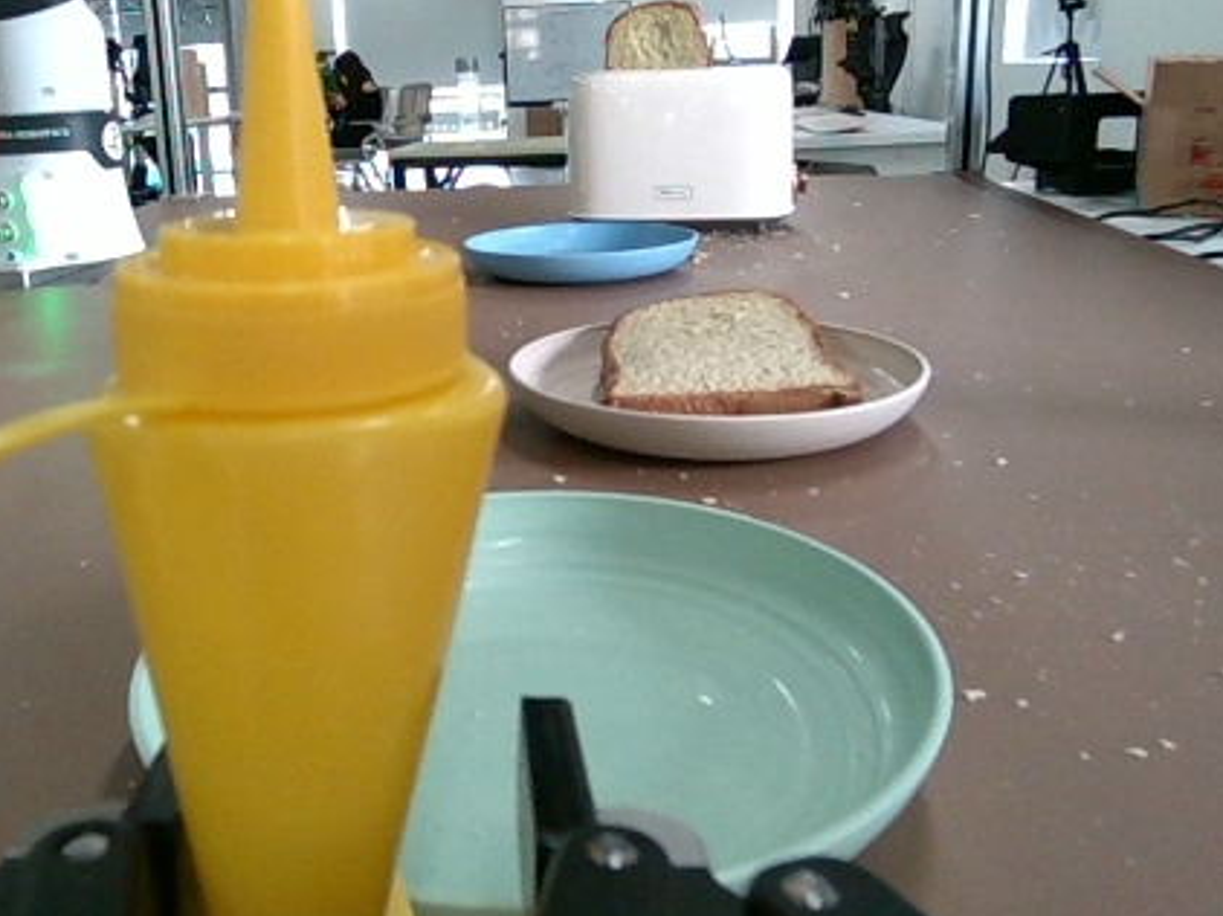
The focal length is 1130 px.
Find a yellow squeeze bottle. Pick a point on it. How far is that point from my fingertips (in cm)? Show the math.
Where the fingertips would meet: pixel (385, 758), depth ≈ 16.4 cm
Yellow squeeze bottle: pixel (294, 444), depth ≈ 8.9 cm
Forward = object depth − fingertip depth = 8.9 − 16.4 = -7.5 cm
Right of the fingertips ≈ -0.2 cm
Down from the fingertips ≈ -5.2 cm
Distance = √(forward² + right² + down²) = √((-7.5)² + (-0.2)² + (-5.2)²) = 9.1 cm
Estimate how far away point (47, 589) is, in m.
0.387
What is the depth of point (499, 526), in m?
0.373
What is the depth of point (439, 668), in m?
0.105
